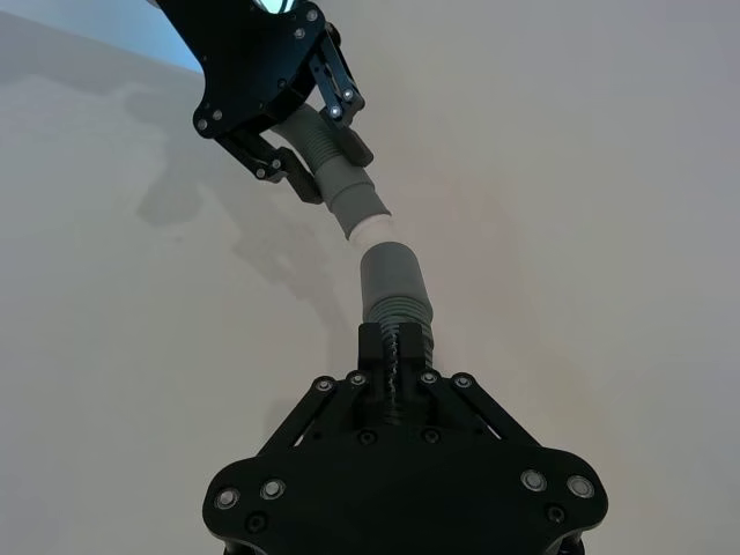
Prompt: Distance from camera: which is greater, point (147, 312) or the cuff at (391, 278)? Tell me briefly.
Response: Point (147, 312) is further away.

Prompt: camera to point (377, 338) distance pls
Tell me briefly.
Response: The camera is 16.4 centimeters from point (377, 338).

